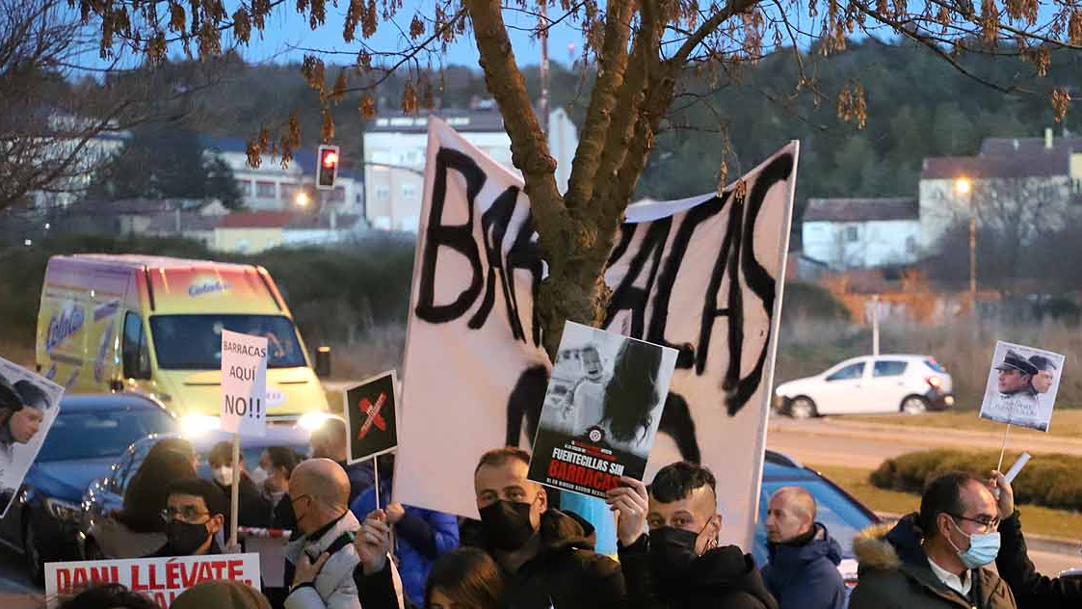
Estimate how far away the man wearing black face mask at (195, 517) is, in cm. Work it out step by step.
Endpoints: (190, 478), (190, 555)
True size ≈ 30.9 cm
Size in the image = 555 - 478 = 77 px
Focal length ≈ 1730 px
Distance from the camera = focal length × true size / size in the image = 1730 × 30.9 / 77 = 694.2 cm
